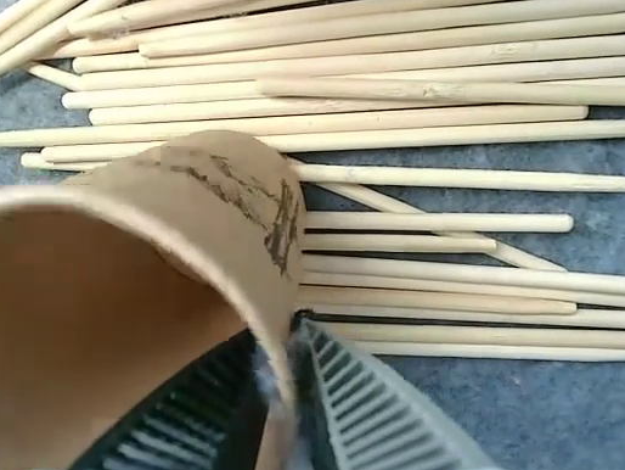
the wooden chopsticks at (403, 122) observed depth (centimeters): 16.8
the spot at (153, 57) camera distance (centimeters): 17.2
lens-to-spot at (372, 322) distance (centimeters): 18.9
distance between the wooden chopsticks at (403, 122) and the spot at (556, 117) (centimeters): 4.4
the spot at (486, 123) depth (from camera) (centimeters): 16.6
distance camera to the spot at (457, 295) (centimeters): 18.0
3D dist the spot at (534, 6) to the spot at (486, 123) (centimeters): 3.4
